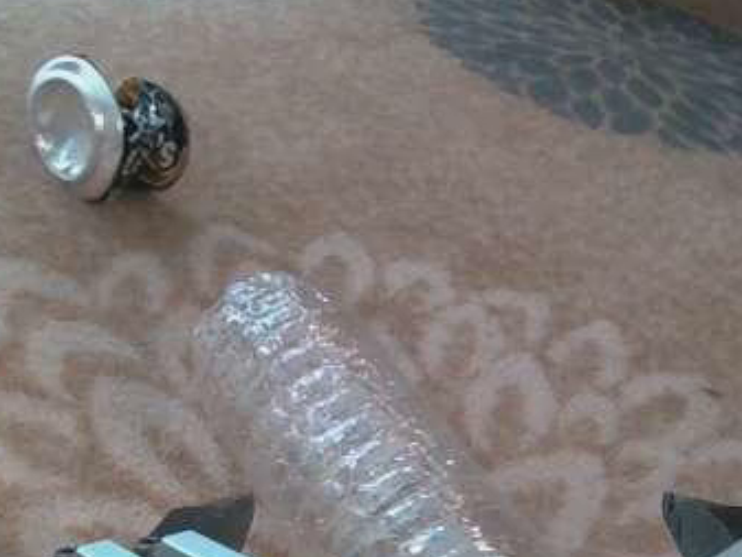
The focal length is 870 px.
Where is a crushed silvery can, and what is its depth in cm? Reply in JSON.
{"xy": [104, 139], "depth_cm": 39.0}
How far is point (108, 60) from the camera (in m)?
0.54
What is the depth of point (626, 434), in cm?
36.6
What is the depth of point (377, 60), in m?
0.63
